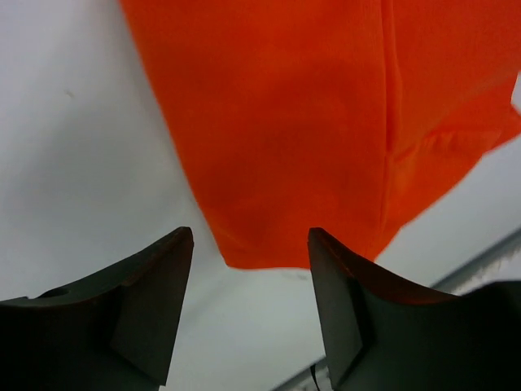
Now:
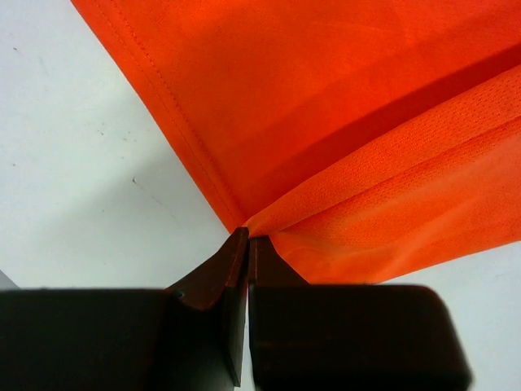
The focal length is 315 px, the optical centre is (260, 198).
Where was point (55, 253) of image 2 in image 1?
out of view
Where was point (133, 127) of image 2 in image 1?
out of view
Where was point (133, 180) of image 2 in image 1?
out of view
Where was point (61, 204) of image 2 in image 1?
out of view
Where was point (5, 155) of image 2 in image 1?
out of view
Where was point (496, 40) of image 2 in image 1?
out of view
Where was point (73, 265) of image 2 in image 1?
out of view
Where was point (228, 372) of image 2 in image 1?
on the gripper
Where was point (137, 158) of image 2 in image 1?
out of view
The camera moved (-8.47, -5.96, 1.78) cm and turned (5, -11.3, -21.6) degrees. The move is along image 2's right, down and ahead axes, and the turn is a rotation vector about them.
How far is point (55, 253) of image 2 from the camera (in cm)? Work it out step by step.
Match in image 1: out of view, so can't triangulate
Depth ≈ 23.9 cm
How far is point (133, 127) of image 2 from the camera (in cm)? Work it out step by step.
Match in image 1: out of view, so can't triangulate
Depth ≈ 17.6 cm
